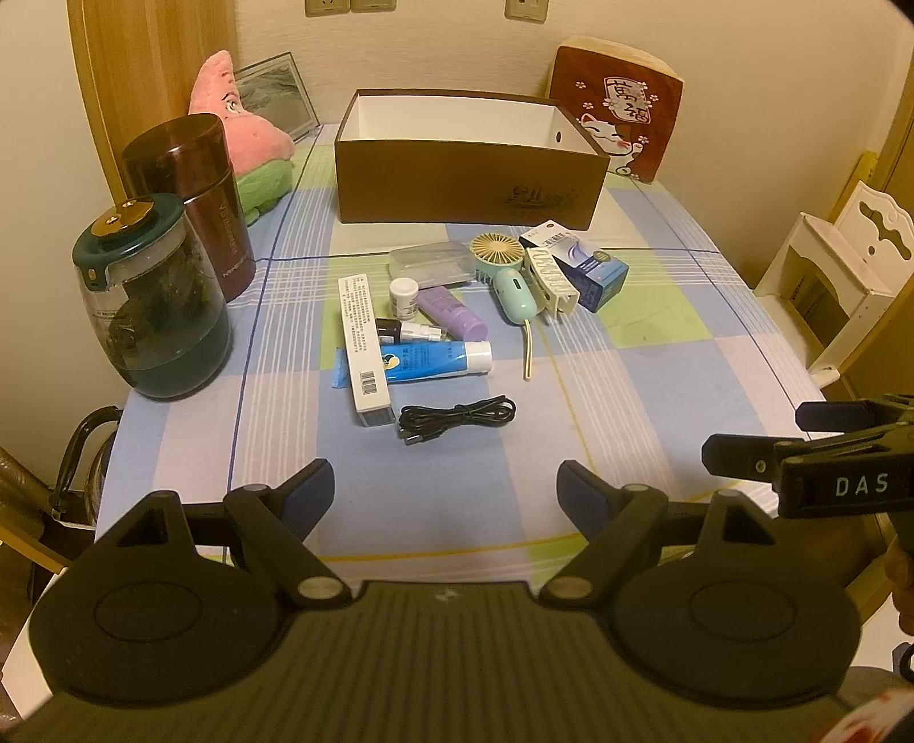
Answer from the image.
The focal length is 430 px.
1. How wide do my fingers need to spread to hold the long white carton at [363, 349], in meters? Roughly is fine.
Probably around 0.03 m.
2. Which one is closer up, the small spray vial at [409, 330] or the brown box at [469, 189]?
The nearer one is the small spray vial.
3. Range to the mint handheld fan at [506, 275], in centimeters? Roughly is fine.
Approximately 43 cm.
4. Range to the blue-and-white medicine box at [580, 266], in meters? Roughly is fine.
0.44 m, roughly.
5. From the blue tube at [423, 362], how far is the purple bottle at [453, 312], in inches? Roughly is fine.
Just about 2 in.
